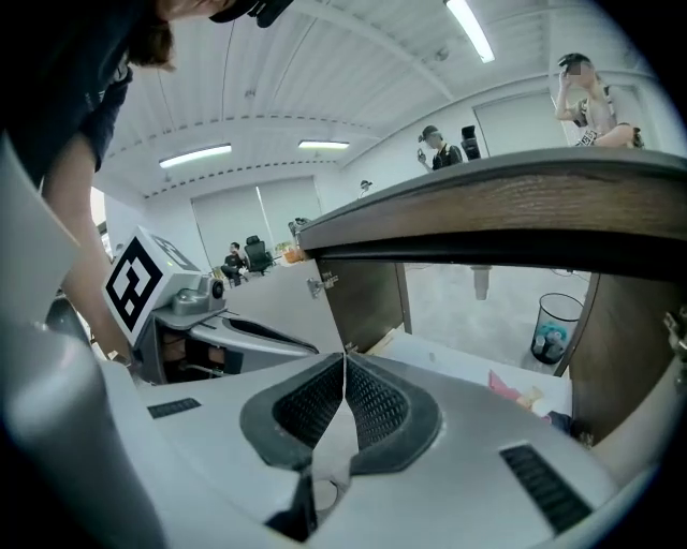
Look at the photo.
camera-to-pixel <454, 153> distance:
1.4 m
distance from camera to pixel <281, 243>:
4.5 m
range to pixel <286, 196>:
4.3 m
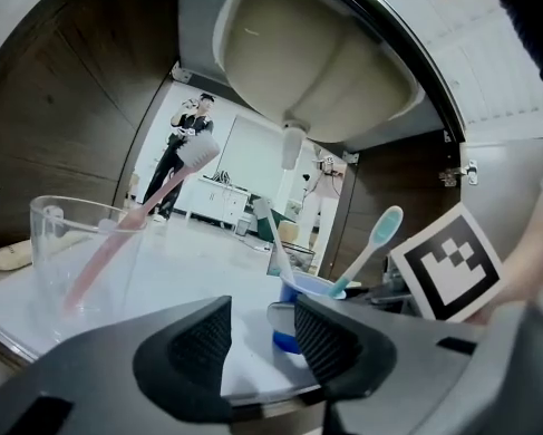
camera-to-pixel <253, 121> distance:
3.8 m
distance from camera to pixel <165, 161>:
1.7 m
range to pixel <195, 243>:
1.4 m
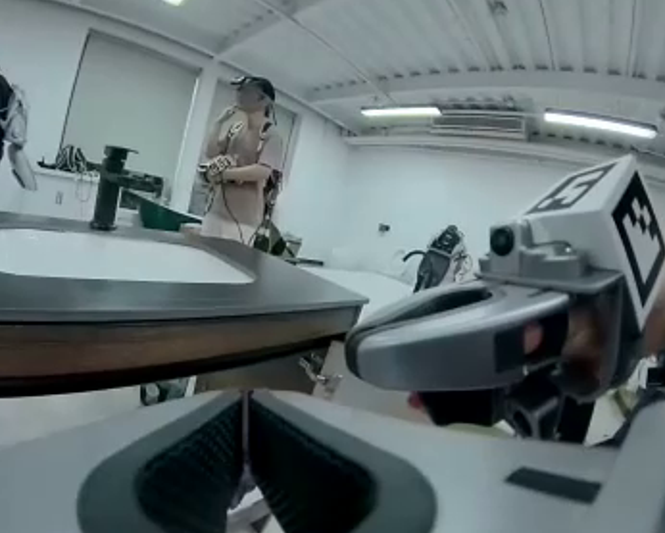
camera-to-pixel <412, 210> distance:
5.0 m
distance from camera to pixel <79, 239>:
0.4 m
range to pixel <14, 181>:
1.8 m
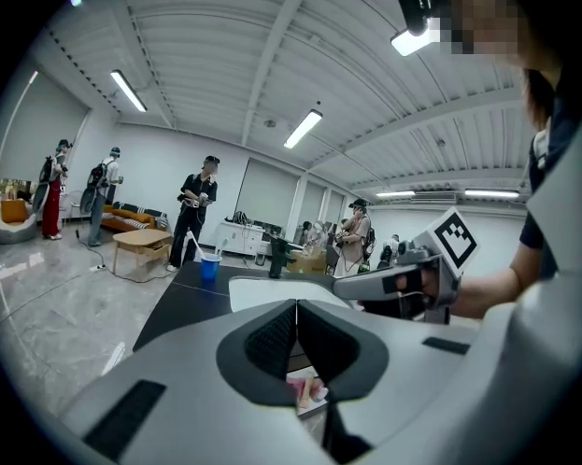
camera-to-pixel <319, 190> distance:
4.5 m
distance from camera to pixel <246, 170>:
3.6 m
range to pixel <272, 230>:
4.1 m
